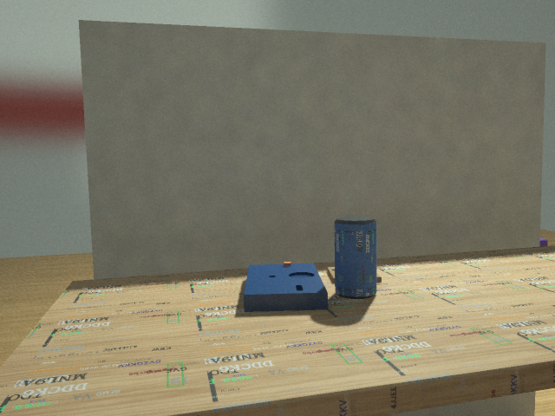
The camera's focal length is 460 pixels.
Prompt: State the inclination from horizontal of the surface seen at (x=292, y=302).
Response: 90°.

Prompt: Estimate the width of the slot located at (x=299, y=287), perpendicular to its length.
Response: 1.0 cm.

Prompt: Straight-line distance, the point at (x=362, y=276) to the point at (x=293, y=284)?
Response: 10.6 cm.

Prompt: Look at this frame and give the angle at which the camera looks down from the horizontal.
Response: 5°.

